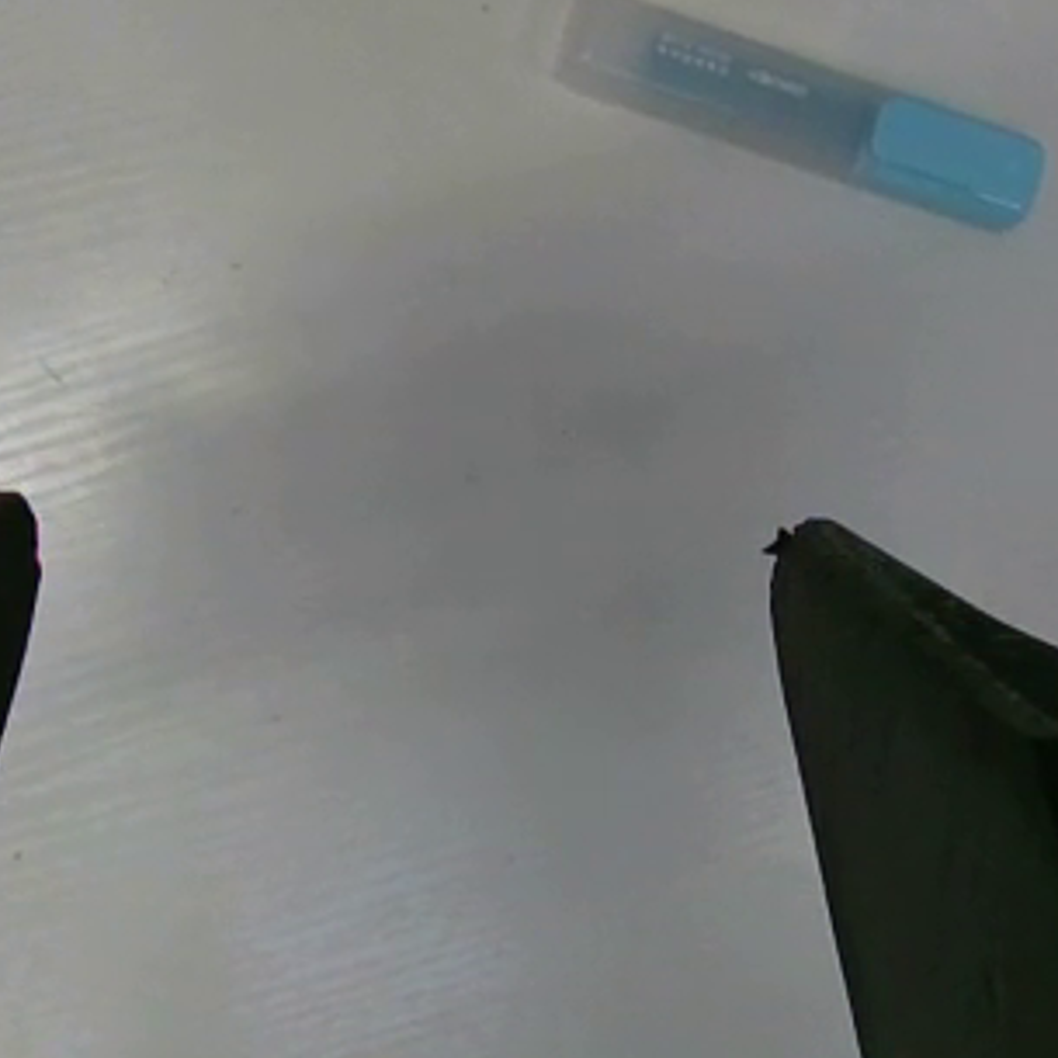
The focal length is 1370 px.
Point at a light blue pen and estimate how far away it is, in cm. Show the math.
Location: (633, 53)
Edge pixels: (567, 32), (1036, 192)
Apparent size = sqrt((1036 - 567)^2 + (192 - 32)^2) = 496 px
True size: about 11.4 cm
Depth = focal length * true size / apparent size = 1370 * 11.4 / 496 = 31.5 cm
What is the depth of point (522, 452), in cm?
31.4
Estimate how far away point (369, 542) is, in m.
0.310
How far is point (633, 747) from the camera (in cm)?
31.8
